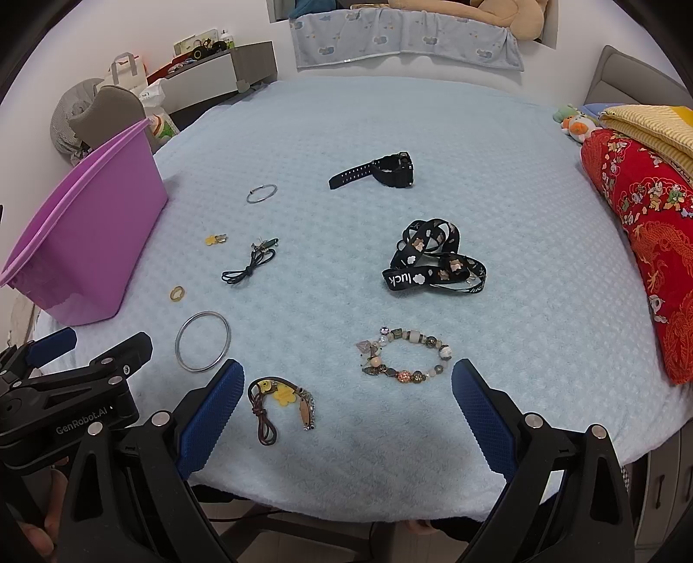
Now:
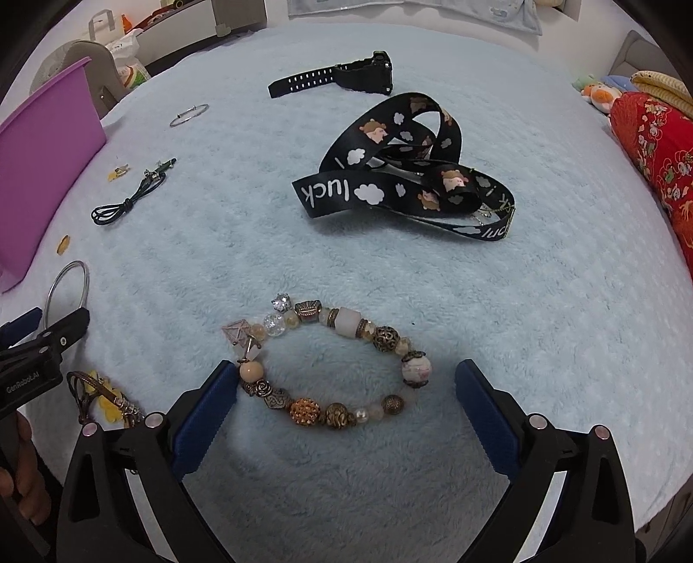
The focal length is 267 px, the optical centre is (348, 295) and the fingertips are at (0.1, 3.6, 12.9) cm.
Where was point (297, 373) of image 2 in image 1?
[396, 360]
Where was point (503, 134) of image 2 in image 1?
[487, 212]
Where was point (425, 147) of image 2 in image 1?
[440, 243]
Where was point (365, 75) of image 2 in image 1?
[397, 175]
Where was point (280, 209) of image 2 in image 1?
[370, 283]
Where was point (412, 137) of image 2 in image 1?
[435, 241]
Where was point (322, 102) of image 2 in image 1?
[371, 199]
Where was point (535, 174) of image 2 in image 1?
[505, 242]
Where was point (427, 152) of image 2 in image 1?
[441, 246]
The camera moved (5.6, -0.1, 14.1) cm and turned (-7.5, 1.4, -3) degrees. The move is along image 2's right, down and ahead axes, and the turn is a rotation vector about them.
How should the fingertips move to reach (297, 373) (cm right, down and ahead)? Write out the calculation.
Match in image 1: (396, 360)
Lens distortion: too large to triangulate
Estimated depth ≈ 10.0 cm
Right of the camera = (x - centre x) * depth / focal length = (297 - 348) * 10.0 / 267 = -1.9 cm
Down from the camera = (y - centre y) * depth / focal length = (373 - 295) * 10.0 / 267 = 2.9 cm
Offset = (right, down, depth) - fingertips = (-1.9, 2.9, 10.0) - (0.1, 3.6, 12.9) = (-2.0, -0.7, -2.9) cm
Between the fingers? maybe
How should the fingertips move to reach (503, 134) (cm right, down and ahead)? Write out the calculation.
Match in image 1: (487, 212)
Lens distortion: too large to triangulate
Estimated depth ≈ 18.7 cm
Right of the camera ≈ 14.8 cm
Down from the camera ≈ -15.4 cm
Offset = (right, down, depth) - fingertips = (14.8, -15.4, 18.7) - (0.1, 3.6, 12.9) = (14.7, -19.0, 5.8) cm
Between the fingers? no
